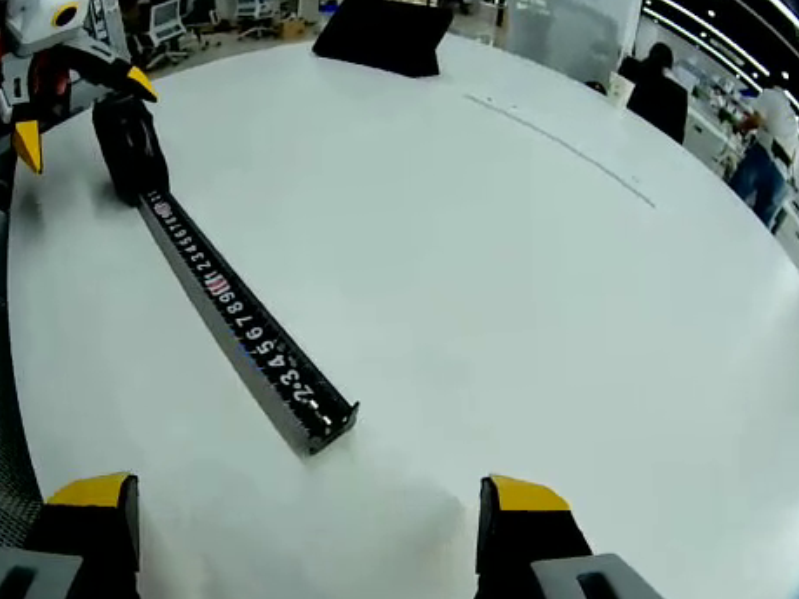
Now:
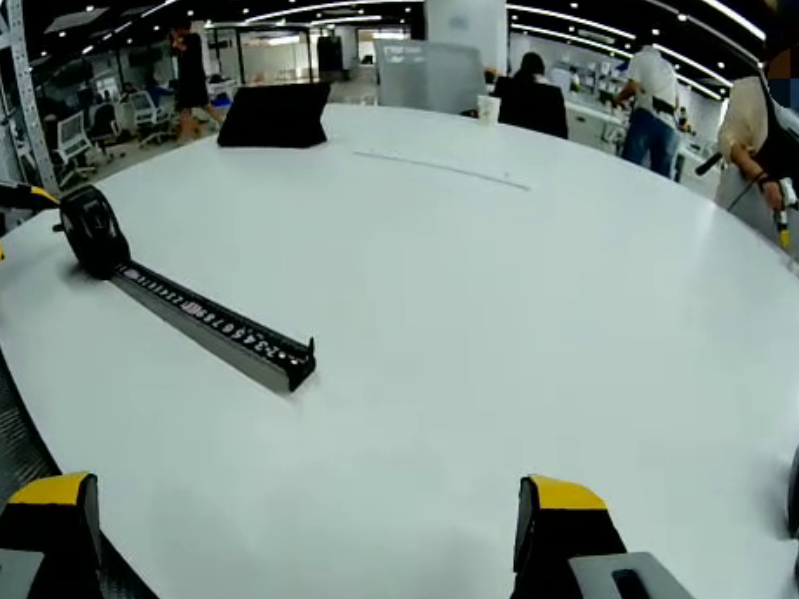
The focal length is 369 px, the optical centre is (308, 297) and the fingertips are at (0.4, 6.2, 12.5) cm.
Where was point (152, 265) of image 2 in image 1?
[188, 201]
